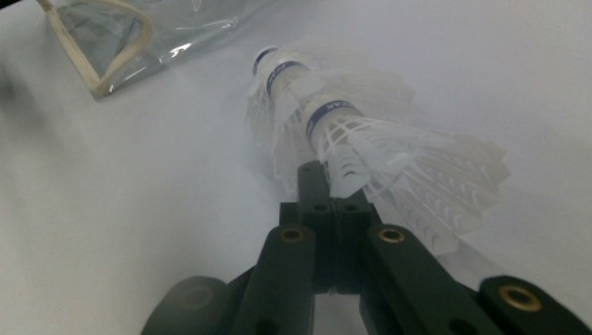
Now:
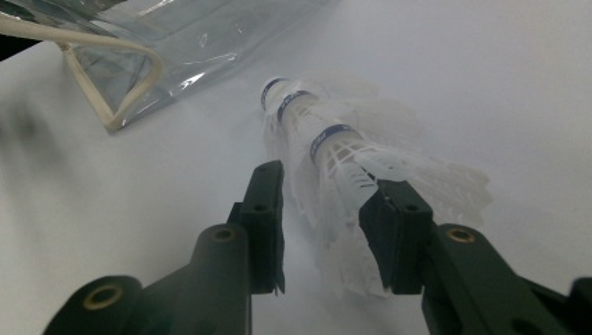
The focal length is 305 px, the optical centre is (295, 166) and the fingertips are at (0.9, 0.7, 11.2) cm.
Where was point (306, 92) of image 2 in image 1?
[296, 63]
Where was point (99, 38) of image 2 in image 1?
out of view
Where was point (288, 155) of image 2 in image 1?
[277, 129]
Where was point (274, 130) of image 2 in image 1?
[264, 101]
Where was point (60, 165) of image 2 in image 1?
[43, 131]
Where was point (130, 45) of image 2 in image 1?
[123, 5]
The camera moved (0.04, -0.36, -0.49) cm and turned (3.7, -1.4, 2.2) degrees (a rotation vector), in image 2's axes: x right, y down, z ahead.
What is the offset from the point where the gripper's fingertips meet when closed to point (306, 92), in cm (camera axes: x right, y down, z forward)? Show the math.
Match in image 1: (296, 63)
Lens distortion: small
Corrected for the turn = (296, 63) rotated by (-3.7, 1.4, -2.2) degrees = (300, 84)
Parallax in y = 84 − 92 = -8 px, too small to triangulate
Estimated depth ≈ 17.2 cm
Right of the camera = (x − centre x) × depth ÷ focal length = (306 − 295) × 17.2 ÷ 305 = 0.6 cm
Down from the camera = (y − centre y) × depth ÷ focal length = (92 − 166) × 17.2 ÷ 305 = -4.2 cm
Offset = (right, down, depth) − fingertips = (0.6, -4.2, 17.2) − (0.9, 0.7, 11.2) = (-0.3, -4.9, 6.0) cm
Between the fingers? no
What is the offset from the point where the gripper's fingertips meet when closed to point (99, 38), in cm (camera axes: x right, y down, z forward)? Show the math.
Match in image 1: out of view, so can't triangulate
Estimated depth ≈ 18.5 cm
Right of the camera ≈ -12.0 cm
Down from the camera ≈ -7.9 cm
Offset = (right, down, depth) − fingertips = (-12.0, -7.9, 18.5) − (0.9, 0.7, 11.2) = (-12.9, -8.6, 7.3) cm
Between the fingers? no
